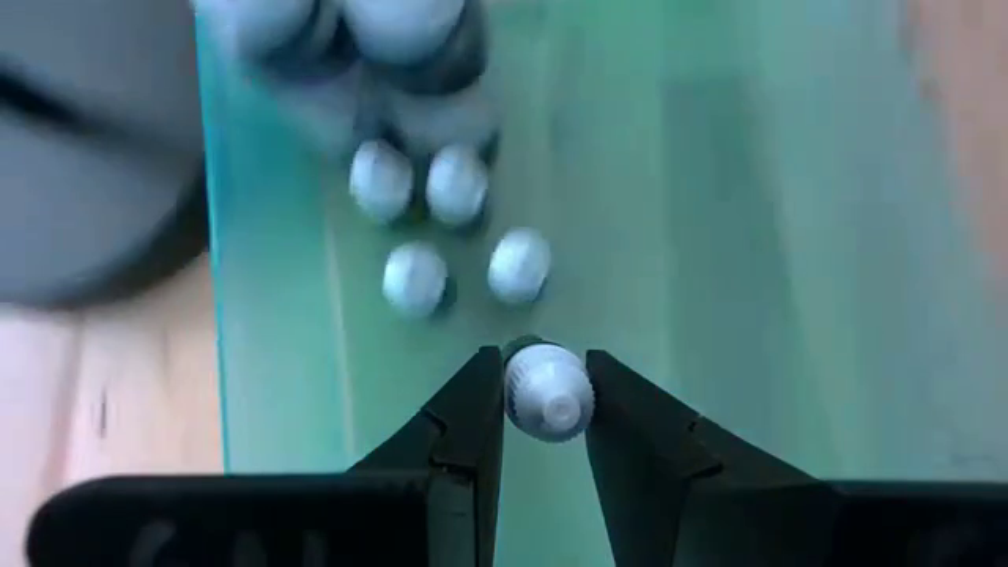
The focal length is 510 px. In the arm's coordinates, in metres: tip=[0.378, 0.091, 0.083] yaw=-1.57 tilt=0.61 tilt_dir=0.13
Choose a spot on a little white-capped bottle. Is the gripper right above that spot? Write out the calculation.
Little white-capped bottle: at (548, 391)
Spot straight below the gripper: (554, 377)
Offset right in the image ≈ -0.001 m
Offset up in the image ≈ -0.004 m
Image right, in the arm's axes = (cos(yaw), sin(yaw)) = (cos(-1.57), sin(-1.57)) = (0.001, -1.000)
Image up, in the arm's axes = (-sin(yaw), cos(yaw)) = (1.000, 0.001)
Move = offset right × image right + offset up × image up = -0.001 × (0.001, -1.000) + (-0.004) × (1.000, 0.001) = (-0.004, 0.001) m
Goal = tip + move = (0.378, 0.091) + (-0.004, 0.001) = (0.374, 0.092) m
Distance to move = √((-0.004)² + 0.001²) = 0.004 m
Lined up (within 0.02 m)? 0.004 < 0.02, so yes
